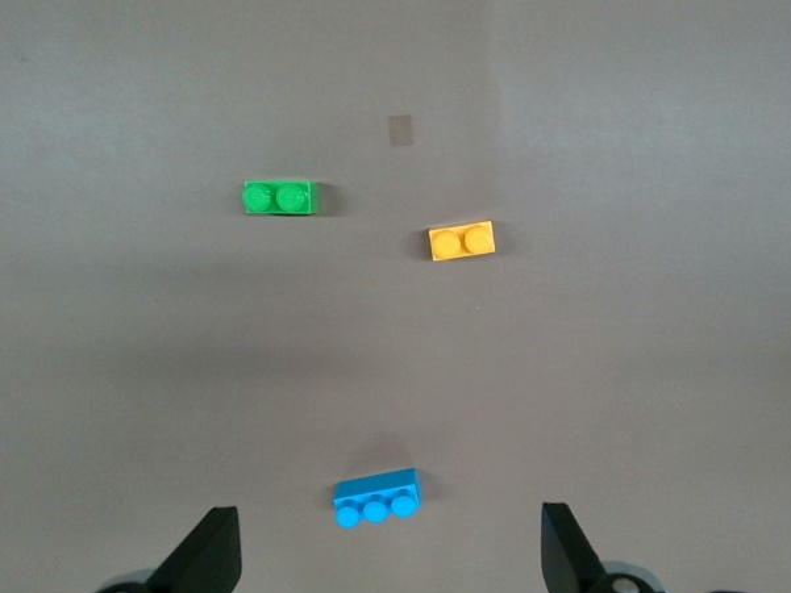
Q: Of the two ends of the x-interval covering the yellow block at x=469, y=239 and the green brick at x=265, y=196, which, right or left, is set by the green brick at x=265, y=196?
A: Left
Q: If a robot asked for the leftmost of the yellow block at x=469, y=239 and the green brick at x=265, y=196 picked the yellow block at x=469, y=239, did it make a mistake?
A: Yes
